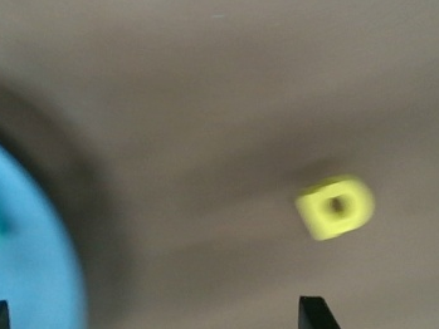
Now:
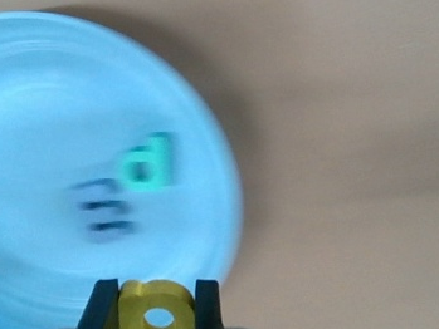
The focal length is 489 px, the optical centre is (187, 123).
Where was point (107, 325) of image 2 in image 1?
on the gripper
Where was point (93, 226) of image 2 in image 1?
out of view
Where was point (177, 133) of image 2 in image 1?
out of view
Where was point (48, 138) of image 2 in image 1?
out of view
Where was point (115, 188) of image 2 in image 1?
out of view
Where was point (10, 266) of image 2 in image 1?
out of view
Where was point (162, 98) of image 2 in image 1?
out of view
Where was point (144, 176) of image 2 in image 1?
out of view
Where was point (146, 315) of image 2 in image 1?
out of view
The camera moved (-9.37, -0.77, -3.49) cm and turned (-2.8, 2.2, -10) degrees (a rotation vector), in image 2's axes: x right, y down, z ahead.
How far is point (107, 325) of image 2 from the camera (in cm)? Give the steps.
Match in image 1: it moves with the camera, so can't triangulate
Estimated depth ≈ 13.8 cm
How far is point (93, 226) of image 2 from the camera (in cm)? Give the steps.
Match in image 1: out of view, so can't triangulate
Estimated depth ≈ 27.2 cm
